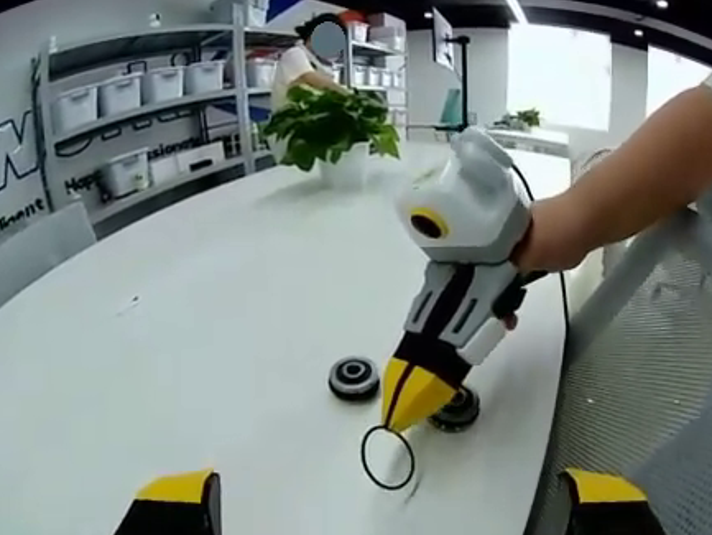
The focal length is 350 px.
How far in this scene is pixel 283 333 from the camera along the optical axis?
377mm

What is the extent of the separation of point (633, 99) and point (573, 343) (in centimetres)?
558.5

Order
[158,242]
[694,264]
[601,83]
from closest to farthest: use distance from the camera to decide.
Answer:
[694,264], [158,242], [601,83]

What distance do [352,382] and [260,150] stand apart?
107.63 inches

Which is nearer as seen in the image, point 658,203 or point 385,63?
point 658,203

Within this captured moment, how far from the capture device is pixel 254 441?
0.249m

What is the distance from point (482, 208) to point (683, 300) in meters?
0.200

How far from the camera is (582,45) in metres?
3.610

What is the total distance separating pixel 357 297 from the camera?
43.0cm

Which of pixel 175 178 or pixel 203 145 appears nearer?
pixel 175 178

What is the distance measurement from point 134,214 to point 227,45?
156.7 cm

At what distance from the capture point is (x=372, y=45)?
350.3 centimetres

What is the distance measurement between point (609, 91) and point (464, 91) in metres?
3.795

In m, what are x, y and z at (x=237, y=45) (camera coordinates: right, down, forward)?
(-0.914, -1.648, 2.083)

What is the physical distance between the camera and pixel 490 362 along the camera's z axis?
0.994ft

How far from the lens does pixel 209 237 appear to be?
2.347 feet

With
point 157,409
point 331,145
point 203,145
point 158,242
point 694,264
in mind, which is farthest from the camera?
point 203,145

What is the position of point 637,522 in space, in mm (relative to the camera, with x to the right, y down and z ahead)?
(71, 64, 48)

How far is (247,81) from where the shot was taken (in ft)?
8.020

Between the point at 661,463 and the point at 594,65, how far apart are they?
574.6cm

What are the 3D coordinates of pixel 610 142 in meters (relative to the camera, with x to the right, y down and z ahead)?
(3.638, -2.046, 3.933)

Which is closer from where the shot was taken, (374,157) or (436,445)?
(436,445)

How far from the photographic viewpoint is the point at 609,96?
370.3 centimetres
